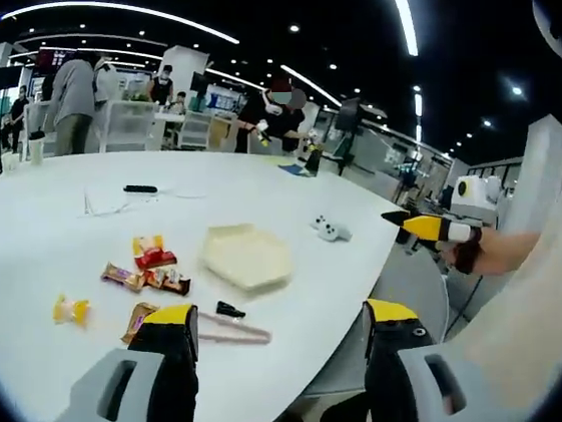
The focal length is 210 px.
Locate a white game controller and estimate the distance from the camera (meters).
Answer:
(330, 229), 0.681 meters

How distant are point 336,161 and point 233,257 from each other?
186.3cm

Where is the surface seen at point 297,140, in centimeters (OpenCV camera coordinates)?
(15.3, -66.0, 192.7)

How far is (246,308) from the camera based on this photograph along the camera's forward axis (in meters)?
0.347

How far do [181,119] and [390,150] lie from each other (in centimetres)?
494.0

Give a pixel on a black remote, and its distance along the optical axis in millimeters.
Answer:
(139, 189), 560 millimeters

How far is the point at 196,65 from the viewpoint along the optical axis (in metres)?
4.345

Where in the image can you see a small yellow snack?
[70,309]

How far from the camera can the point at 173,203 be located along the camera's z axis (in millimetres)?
580

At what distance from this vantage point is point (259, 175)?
1.110 metres

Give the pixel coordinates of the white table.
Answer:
(41, 251)

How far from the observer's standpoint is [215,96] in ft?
15.778

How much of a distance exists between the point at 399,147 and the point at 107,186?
589.9cm

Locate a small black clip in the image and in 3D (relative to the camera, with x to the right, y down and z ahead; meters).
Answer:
(229, 311), at (-0.085, 0.169, 0.323)

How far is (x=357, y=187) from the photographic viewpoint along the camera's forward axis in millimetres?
1689

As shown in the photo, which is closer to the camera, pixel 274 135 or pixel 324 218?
pixel 324 218

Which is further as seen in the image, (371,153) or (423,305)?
(371,153)

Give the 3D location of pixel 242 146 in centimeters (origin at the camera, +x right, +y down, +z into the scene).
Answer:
(-30.8, -51.9, 165.2)

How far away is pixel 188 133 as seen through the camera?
2.714m

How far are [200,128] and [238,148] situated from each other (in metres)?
1.559

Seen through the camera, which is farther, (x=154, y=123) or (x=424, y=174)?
(x=424, y=174)

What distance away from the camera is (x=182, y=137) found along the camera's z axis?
2.661 metres

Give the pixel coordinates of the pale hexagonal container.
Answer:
(245,257)
